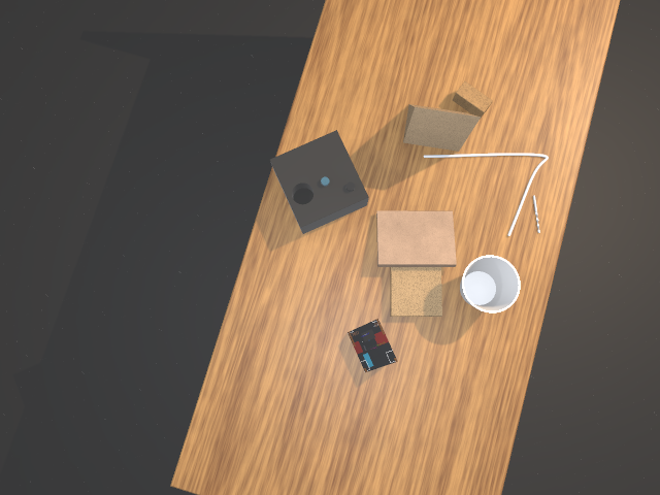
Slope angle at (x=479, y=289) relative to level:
0°
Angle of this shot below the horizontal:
81°
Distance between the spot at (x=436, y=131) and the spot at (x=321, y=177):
20.6 cm
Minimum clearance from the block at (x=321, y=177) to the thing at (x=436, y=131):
10.7 cm
